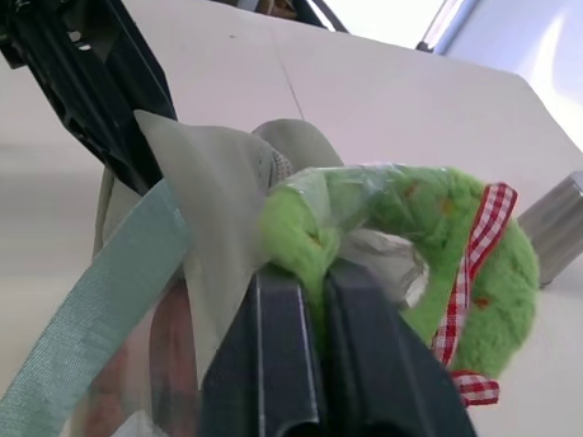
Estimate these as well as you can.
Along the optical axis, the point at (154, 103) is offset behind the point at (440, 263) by 1.8 inches.
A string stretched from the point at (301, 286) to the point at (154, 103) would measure 4.0 inches.
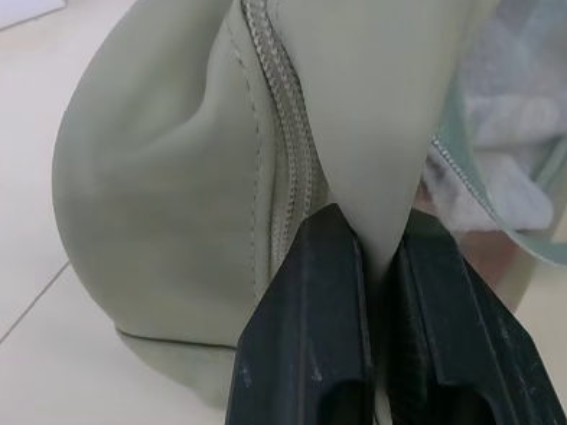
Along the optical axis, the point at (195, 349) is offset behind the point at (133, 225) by 1.2 inches.
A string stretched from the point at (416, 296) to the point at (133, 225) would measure 2.4 inches.
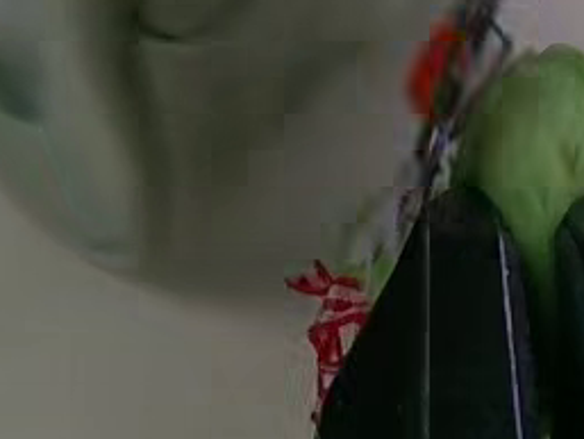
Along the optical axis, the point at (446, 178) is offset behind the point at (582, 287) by 1.0 inches.
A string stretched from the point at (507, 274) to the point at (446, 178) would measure 1.0 inches.
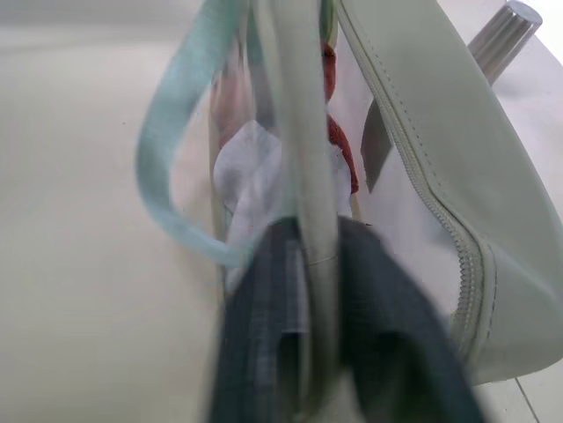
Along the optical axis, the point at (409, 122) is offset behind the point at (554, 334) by 0.9 inches.
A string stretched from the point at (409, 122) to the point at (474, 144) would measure 0.9 inches.
